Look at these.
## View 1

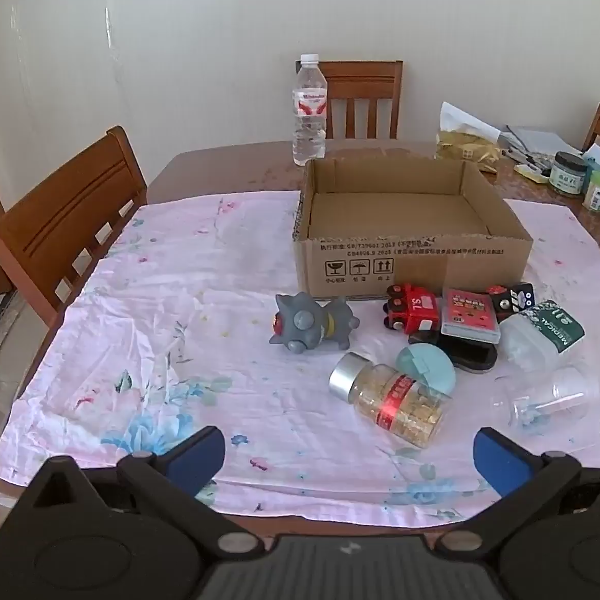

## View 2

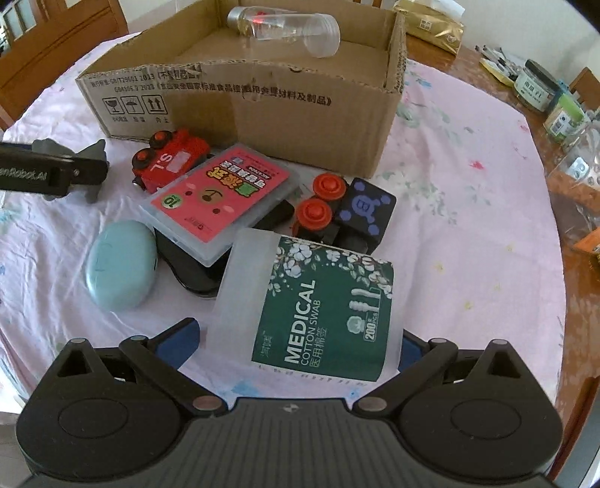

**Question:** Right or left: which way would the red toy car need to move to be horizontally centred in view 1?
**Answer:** Left.

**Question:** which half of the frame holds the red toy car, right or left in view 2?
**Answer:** Left.

